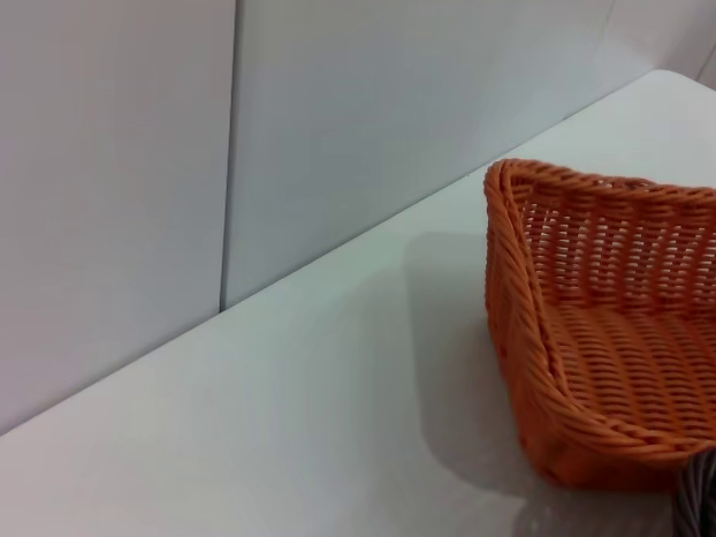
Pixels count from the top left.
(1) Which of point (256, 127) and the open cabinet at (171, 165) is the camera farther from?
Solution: Not visible.
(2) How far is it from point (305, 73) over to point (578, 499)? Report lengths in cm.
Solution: 27.0
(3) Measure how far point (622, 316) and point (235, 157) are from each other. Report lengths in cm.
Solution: 29.5
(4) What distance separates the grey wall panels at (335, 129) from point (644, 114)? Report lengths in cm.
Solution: 46.5
